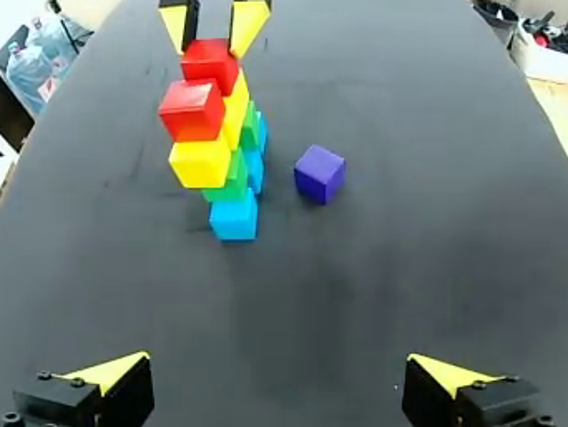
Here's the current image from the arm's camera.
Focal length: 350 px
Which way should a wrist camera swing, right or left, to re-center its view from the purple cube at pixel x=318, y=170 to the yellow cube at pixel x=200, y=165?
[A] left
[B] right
[A]
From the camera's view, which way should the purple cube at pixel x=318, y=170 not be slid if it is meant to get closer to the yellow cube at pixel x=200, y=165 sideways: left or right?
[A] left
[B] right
[B]
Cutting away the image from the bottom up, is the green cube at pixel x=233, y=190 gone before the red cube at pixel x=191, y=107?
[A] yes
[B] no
[A]
